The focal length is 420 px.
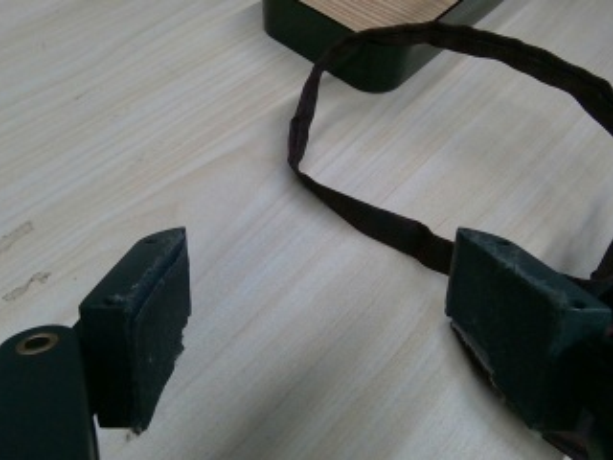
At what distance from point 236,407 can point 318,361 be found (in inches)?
1.31

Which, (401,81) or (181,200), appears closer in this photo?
(181,200)

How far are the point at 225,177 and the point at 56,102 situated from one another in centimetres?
10.4

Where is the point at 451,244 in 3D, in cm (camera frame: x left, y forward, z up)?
(-5.8, 17.1, -0.6)

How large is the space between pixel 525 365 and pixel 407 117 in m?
0.164

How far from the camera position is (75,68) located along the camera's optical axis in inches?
8.84

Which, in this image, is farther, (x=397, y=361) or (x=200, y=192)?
(x=200, y=192)

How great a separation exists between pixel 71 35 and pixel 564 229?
0.926 ft

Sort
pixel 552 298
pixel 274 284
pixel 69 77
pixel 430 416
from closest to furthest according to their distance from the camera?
pixel 552 298
pixel 430 416
pixel 274 284
pixel 69 77

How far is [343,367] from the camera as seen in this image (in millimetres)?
152

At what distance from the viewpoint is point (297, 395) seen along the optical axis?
14.6 centimetres

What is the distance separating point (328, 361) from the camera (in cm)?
15.3

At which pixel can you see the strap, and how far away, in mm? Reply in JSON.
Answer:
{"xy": [376, 221], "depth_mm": 178}

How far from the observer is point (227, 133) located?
20.6cm

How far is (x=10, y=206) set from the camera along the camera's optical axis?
0.582ft

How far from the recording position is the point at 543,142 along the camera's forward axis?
214 mm

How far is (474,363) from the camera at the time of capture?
156mm

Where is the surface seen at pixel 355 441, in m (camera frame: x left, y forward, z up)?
(-0.016, 0.140, -0.071)
